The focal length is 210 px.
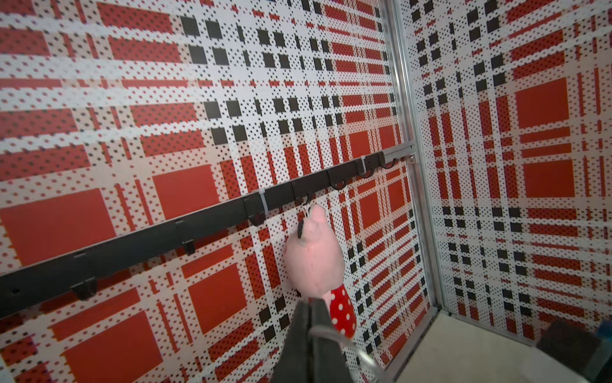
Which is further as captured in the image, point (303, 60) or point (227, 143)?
point (303, 60)

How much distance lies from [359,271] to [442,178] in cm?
33.2

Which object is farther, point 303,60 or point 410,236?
point 410,236

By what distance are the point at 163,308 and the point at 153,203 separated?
123mm

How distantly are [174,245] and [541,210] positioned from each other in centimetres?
68.0

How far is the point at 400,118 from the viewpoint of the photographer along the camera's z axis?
1.965ft

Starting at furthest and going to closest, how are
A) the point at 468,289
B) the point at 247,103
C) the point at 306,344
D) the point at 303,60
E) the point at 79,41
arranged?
1. the point at 468,289
2. the point at 303,60
3. the point at 247,103
4. the point at 79,41
5. the point at 306,344

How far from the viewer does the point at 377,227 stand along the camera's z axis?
21.41 inches

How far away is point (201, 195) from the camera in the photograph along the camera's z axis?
0.958 ft

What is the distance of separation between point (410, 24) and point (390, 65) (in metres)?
0.096

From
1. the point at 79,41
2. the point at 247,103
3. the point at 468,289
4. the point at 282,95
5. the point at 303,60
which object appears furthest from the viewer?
the point at 468,289

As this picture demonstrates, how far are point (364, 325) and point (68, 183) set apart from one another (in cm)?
57.4

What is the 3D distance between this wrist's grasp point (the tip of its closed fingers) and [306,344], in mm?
26

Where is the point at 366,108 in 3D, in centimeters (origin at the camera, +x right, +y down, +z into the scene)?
(13.7, -18.0, 51.4)

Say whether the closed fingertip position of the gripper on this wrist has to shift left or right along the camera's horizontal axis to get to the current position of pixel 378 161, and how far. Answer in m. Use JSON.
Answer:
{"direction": "right", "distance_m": 0.154}

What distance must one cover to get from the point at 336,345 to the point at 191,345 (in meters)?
0.317

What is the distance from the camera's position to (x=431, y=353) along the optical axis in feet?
1.676

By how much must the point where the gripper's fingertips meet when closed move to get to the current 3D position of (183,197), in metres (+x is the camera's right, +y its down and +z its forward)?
(-0.163, -0.041, 0.183)

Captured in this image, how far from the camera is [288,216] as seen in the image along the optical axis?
382 millimetres

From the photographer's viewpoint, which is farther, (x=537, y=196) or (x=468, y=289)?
(x=468, y=289)

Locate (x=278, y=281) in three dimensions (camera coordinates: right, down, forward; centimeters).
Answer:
(-5.4, 15.0, 37.4)

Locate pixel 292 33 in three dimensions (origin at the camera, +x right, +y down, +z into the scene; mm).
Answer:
(-30, -262, 386)

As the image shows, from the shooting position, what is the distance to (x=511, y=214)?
1.628 ft

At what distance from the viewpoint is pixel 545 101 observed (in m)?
0.414

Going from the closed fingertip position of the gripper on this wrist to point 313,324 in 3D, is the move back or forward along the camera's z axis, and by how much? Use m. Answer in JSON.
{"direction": "back", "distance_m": 0.019}

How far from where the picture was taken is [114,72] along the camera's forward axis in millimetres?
237

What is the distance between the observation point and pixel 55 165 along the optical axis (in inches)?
8.28
